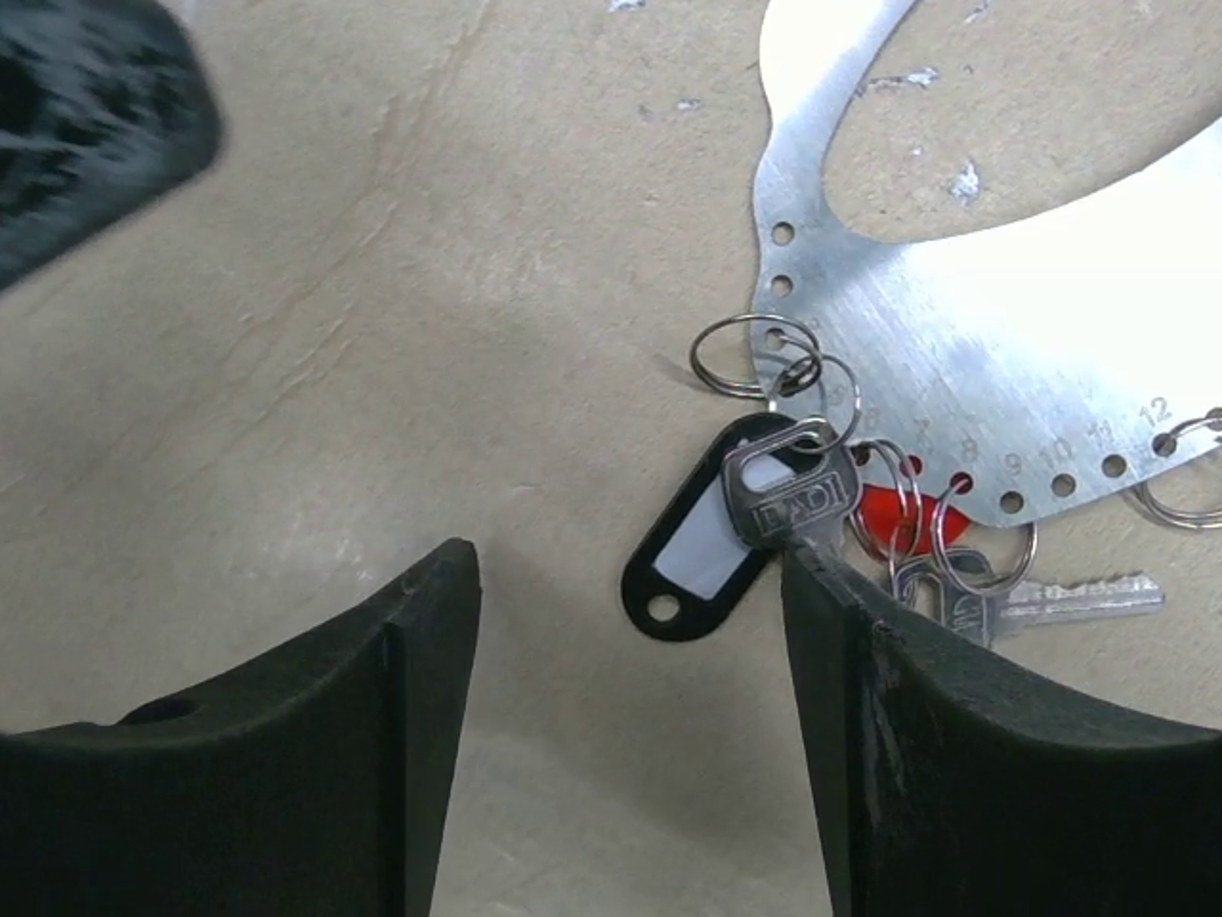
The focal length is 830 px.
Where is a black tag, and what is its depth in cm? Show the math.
Location: (694, 606)
Edge pixels: (674, 495), (766, 561)
Size in the image = sqrt((766 - 674)^2 + (561 - 495)^2) = 113 px
Actual size ≈ 2.2 cm
Depth = focal length * actual size / size in the image = 830 * 2.2 / 113 = 16.2 cm
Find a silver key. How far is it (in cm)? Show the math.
Location: (795, 511)
Edge pixels: (724, 485), (860, 485)
Size in the image = 860 - 724 = 136 px
Actual size ≈ 2.6 cm
Depth = focal length * actual size / size in the image = 830 * 2.6 / 136 = 15.9 cm
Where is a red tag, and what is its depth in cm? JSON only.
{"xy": [879, 501], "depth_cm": 15.7}
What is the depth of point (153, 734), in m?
0.064
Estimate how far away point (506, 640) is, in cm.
16.1
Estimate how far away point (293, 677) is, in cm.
8.6
